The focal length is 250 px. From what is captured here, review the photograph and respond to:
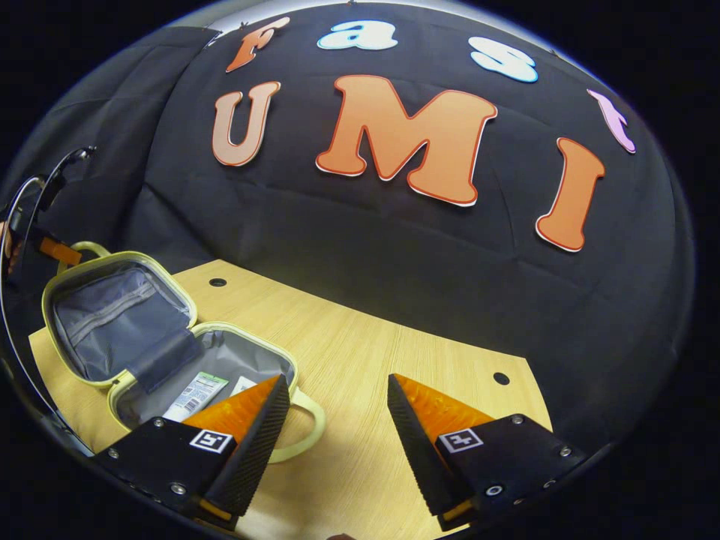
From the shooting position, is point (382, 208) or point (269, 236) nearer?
point (382, 208)

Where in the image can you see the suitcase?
[109, 315]

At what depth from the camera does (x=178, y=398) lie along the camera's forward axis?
22.0cm

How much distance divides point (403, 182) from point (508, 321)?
0.449m

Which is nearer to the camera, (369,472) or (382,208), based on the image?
(369,472)

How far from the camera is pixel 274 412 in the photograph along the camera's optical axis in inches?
3.96

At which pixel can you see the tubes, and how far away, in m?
(195,395), 0.238 m

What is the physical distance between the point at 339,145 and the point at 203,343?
520 millimetres

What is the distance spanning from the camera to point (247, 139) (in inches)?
21.26

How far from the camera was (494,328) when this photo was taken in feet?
1.836

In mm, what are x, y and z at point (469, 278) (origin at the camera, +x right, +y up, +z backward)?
(252, -17, -531)

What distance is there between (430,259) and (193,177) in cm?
71.0

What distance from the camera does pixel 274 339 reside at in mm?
471

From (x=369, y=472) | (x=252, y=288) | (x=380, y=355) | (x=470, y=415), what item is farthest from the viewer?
(x=252, y=288)

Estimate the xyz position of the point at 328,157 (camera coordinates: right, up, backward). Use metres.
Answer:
(-0.064, 0.292, -0.510)

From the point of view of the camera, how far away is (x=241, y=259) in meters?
0.736

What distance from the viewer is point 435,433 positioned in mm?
76

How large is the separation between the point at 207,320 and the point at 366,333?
1.229ft

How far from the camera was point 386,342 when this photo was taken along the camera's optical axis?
0.553 metres

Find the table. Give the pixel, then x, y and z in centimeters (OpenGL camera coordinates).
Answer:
(379, 352), at (4.5, -20.1, -50.9)
